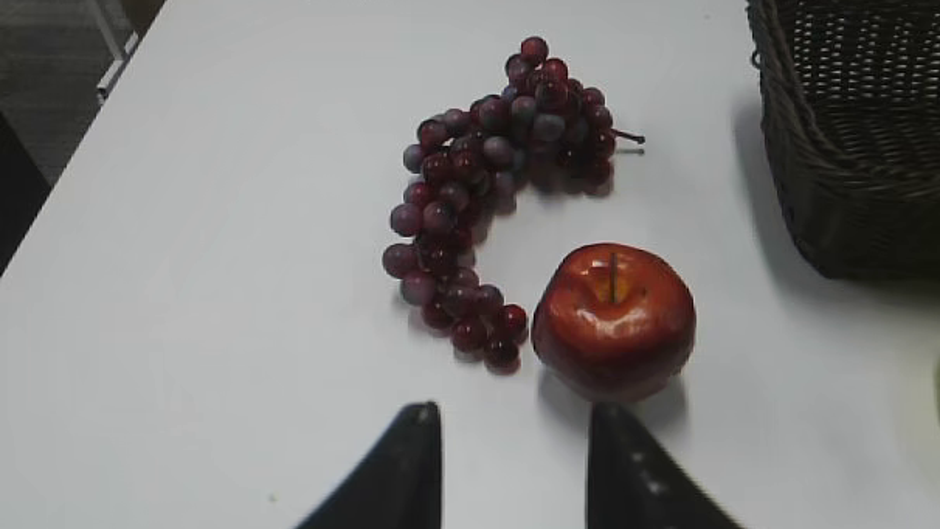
**Relative to the hand, does the dark red apple at (616, 318) fall on the left or right?**
right

**Is the gripper going to be short of the dark red apple at (616, 318) even after moving 0.1m in the direction it points?**
yep

**How far to the left or right of where the gripper is pointing is the grape at (489, 191)?**
0.009m left

**Along the gripper's forward direction, how far do the fingertips have left to the grape at (489, 191)?**
0.347m

